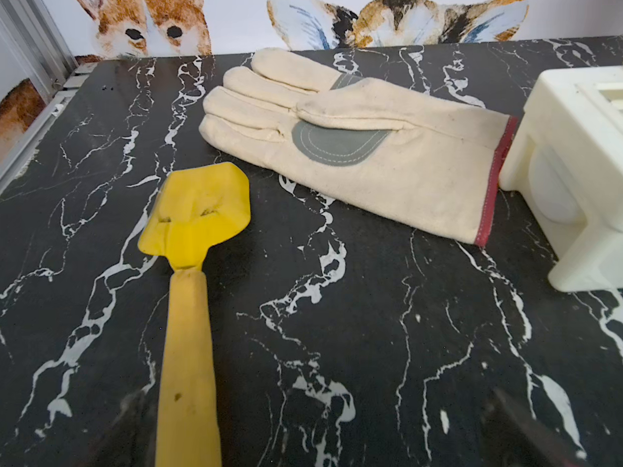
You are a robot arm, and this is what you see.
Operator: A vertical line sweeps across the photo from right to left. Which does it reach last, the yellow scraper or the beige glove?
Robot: the yellow scraper
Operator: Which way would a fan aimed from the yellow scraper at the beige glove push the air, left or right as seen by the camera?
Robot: right
